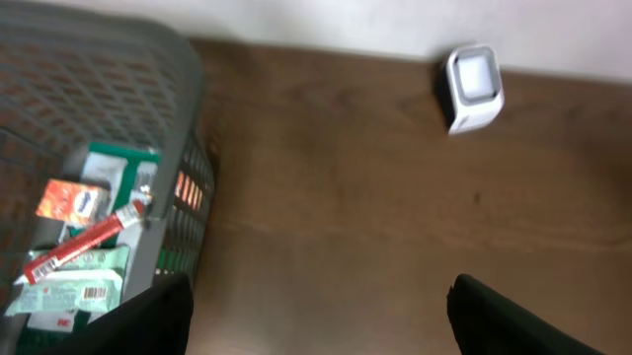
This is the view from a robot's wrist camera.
Where in the image do you see any overlapping printed packets, and how far from the camera (in inches)?
(73, 276), 16.2 in
Camera distance of point (541, 118), in inches?
Point (541, 118) is at a depth of 23.8 in.
I'd like the distance from the camera to point (494, 219). Use inches.
Relative to the camera, point (494, 219) sits at a depth of 21.4 in.
